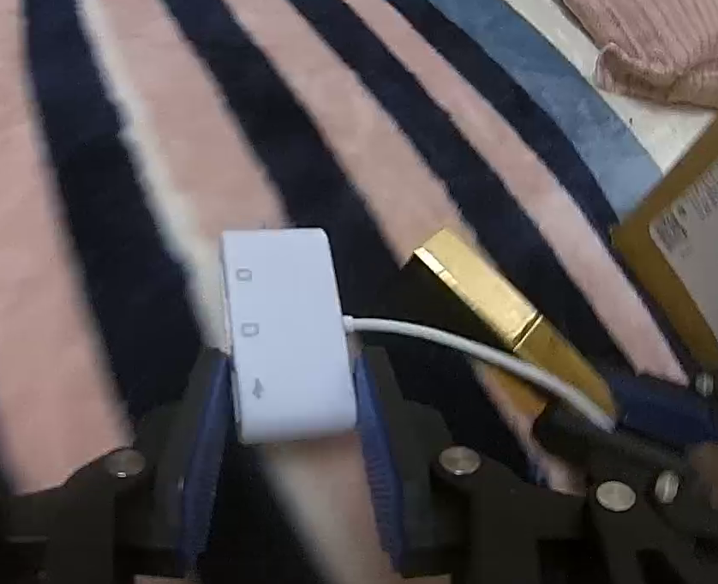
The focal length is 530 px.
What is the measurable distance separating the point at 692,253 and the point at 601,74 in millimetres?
157

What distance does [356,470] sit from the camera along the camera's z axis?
14.1cm

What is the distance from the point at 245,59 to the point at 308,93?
0.106ft

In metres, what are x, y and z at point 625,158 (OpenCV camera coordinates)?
(0.151, -0.069, 0.259)

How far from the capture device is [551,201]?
220mm

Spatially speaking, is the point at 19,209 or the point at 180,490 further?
the point at 19,209

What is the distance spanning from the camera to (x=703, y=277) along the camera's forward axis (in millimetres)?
186

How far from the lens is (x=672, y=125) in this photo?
0.296 m

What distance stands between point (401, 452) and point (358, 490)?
5.5 centimetres

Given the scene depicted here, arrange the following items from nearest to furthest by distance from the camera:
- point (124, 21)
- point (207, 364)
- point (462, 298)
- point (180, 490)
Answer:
point (180, 490)
point (207, 364)
point (462, 298)
point (124, 21)

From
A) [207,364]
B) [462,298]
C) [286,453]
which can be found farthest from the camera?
[462,298]

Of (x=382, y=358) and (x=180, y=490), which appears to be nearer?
(x=180, y=490)

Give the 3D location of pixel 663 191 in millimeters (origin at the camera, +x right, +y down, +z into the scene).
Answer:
(128, -37, 189)

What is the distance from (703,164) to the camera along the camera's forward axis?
0.167 meters

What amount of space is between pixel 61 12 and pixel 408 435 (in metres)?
0.235

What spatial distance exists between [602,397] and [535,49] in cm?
22.4

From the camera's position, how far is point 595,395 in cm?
15.6

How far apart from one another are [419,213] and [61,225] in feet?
0.410

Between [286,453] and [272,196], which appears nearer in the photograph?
[286,453]

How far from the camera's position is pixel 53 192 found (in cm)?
14.8

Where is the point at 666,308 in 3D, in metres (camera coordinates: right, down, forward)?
(0.139, 0.011, 0.209)

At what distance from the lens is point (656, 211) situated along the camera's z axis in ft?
0.640

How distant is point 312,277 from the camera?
0.414ft
